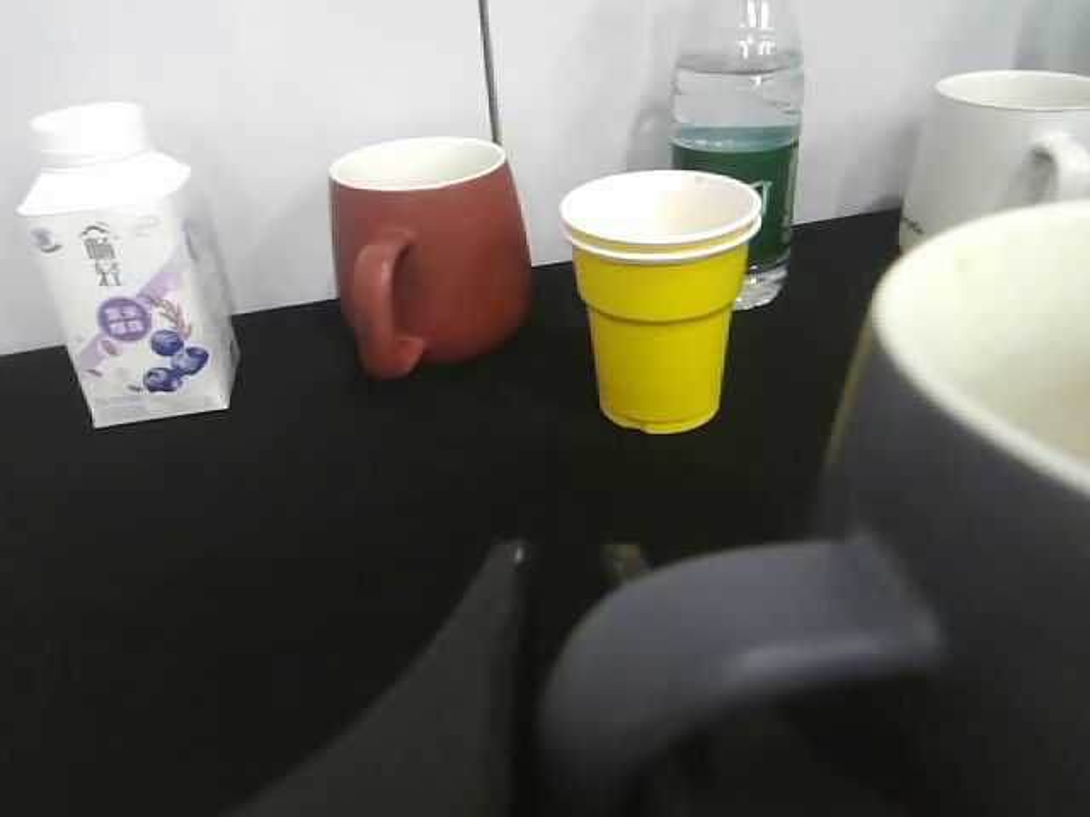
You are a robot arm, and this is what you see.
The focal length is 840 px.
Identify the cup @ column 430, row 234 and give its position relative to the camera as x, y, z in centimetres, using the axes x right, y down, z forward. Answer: (-4.7, -6.0, 34.0)
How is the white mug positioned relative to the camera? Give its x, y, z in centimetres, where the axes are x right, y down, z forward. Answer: (20.4, -10.5, 37.4)
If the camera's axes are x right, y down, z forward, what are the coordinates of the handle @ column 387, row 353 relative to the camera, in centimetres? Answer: (-6.2, -1.1, 33.1)
